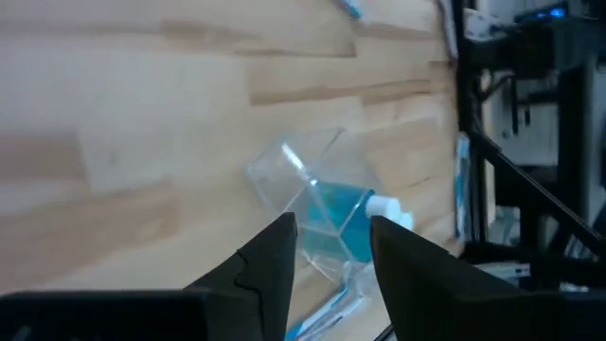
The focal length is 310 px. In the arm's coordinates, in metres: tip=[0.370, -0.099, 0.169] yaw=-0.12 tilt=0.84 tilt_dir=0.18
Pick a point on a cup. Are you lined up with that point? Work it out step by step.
Cup: at (317, 213)
Going straight down, the gripper lands at: (156, 181)
Error right in the picture ≈ 0.133 m
Error up in the picture ≈ -0.041 m
Picture right, in the arm's axes = (cos(yaw), sin(yaw)) = (cos(-0.12), sin(-0.12)) = (0.993, -0.120)
Picture up, in the arm's axes = (-sin(yaw), cos(yaw)) = (0.120, 0.993)
Move = error right * picture right + error up * picture up = 0.133 * (0.993, -0.120) + (-0.041) * (0.120, 0.993) = (0.127, -0.057) m
New position = tip + move = (0.370, -0.099) + (0.127, -0.057) = (0.497, -0.156) m
Distance to move = sqrt(0.127^2 + (-0.057)^2) = 0.139 m
Lined up (within 0.02 m)? 0.139 >= 0.02, so no
